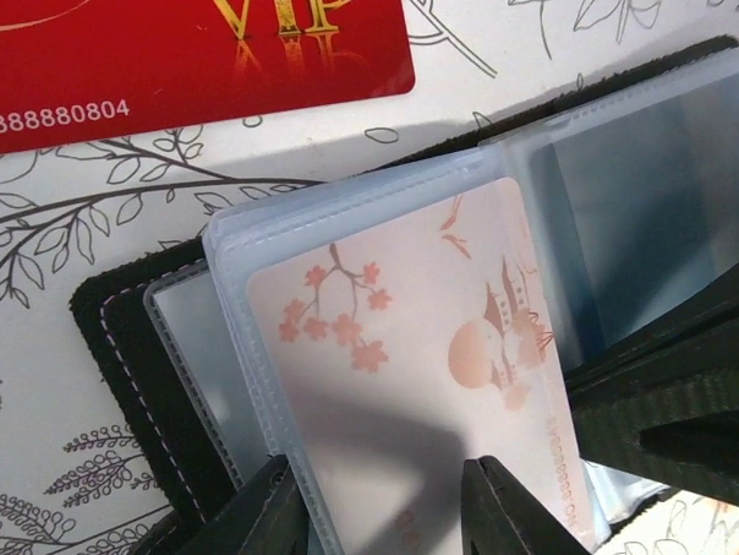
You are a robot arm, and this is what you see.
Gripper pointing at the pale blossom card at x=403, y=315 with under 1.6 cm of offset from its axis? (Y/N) N.
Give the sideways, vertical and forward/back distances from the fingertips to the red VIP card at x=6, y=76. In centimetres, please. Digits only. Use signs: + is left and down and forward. 5.9, -6.7, 1.5
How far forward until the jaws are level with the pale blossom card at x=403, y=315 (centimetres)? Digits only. 0.7
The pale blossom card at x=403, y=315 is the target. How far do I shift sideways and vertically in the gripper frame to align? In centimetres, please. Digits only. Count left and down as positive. -0.2, -3.0
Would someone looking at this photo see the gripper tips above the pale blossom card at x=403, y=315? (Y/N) N.
